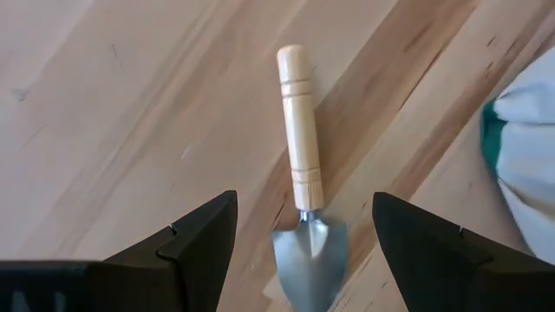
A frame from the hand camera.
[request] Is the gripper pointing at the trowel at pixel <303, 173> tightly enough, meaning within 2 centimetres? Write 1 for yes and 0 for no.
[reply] 1
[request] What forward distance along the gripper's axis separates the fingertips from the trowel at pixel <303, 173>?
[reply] 2.1 inches
